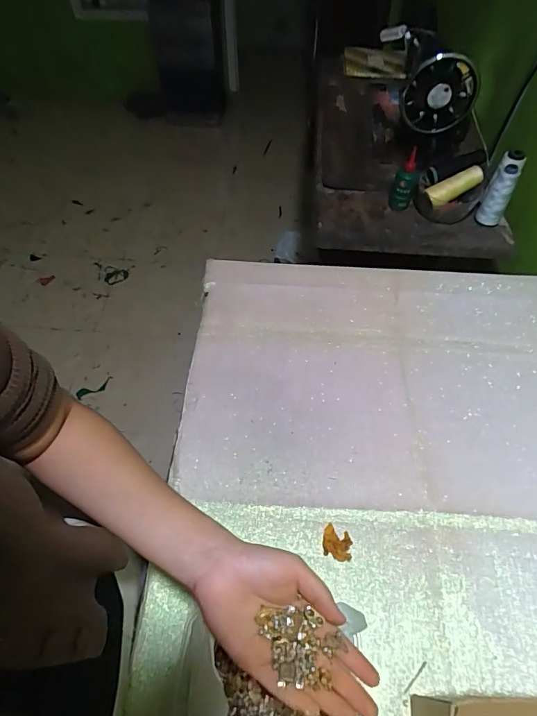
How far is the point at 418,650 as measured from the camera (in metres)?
0.435

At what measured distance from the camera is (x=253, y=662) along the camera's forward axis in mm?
308

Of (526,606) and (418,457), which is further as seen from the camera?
(418,457)

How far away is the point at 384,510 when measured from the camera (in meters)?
0.518

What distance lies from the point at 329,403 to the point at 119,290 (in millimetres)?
1335

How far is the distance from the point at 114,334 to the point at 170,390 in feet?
1.183

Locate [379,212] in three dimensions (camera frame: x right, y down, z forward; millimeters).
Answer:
(221, -290, 843)

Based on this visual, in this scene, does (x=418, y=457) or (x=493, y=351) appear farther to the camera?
(x=493, y=351)

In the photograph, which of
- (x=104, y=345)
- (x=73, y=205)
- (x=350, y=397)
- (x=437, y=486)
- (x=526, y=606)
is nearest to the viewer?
(x=526, y=606)

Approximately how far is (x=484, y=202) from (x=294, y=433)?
22.52 inches

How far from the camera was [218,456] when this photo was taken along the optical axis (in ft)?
1.825

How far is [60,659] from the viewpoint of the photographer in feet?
0.857

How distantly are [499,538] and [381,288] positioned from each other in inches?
16.06

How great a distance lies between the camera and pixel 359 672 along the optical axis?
305mm

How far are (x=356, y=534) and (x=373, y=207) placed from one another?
631 mm

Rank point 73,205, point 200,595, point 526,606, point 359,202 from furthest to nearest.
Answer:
point 73,205
point 359,202
point 526,606
point 200,595

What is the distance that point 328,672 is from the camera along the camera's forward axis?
0.305 metres

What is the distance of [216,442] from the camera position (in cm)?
56.8

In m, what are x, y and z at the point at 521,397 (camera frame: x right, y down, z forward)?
(0.362, 0.056, 0.605)

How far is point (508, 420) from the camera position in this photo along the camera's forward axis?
0.589 m

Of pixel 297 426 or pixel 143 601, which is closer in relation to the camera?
pixel 143 601

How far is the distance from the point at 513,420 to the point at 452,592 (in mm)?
252

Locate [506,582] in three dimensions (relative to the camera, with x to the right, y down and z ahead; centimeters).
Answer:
(26.5, 24.9, 47.0)
